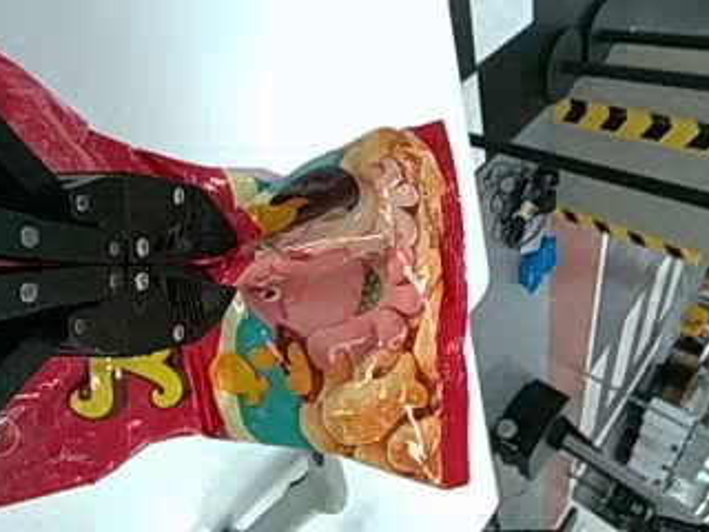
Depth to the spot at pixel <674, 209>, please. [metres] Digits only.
2.16

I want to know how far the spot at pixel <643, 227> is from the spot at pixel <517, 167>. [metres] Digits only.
0.74

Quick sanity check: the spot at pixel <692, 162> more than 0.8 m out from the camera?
yes

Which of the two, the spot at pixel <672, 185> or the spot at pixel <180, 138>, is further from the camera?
spot at pixel <672, 185>

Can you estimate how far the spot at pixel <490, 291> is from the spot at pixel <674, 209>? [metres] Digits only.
0.97

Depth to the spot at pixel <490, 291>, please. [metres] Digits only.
2.59

